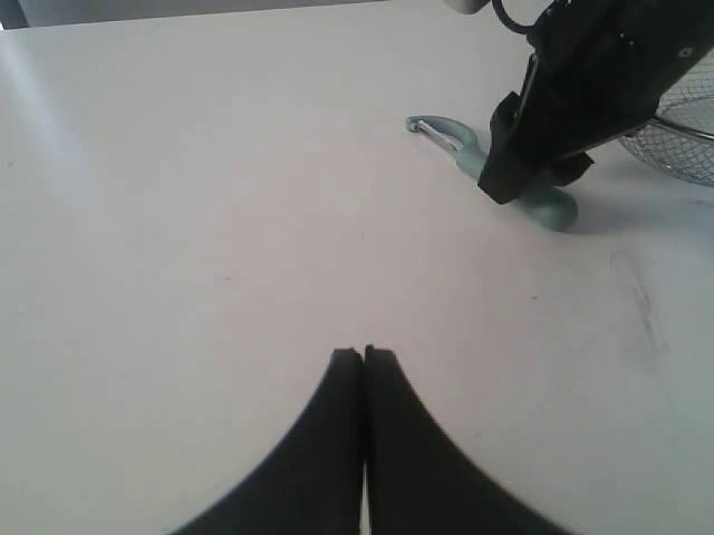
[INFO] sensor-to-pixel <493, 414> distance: 25.2 cm
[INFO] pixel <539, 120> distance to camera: 28.3 cm
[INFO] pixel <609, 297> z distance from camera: 30.4 cm
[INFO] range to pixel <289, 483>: 7.0 cm
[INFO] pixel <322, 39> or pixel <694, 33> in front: pixel <694, 33>
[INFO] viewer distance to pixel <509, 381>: 26.4 cm
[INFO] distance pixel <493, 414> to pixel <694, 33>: 18.1 cm
